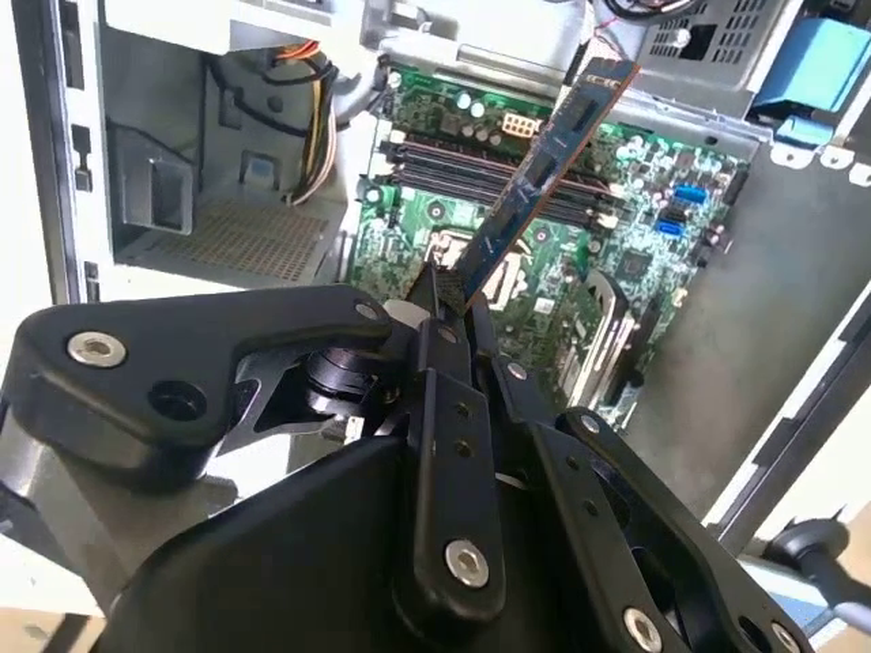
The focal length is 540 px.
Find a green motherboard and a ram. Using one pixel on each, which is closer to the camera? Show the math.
Green motherboard: pixel (613, 219), depth ≈ 34.8 cm
Ram: pixel (538, 169), depth ≈ 14.6 cm
Comparison: 14.6 < 34.8
Closer: ram
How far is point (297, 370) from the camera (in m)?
0.10
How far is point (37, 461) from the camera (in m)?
0.07
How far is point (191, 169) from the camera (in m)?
0.21
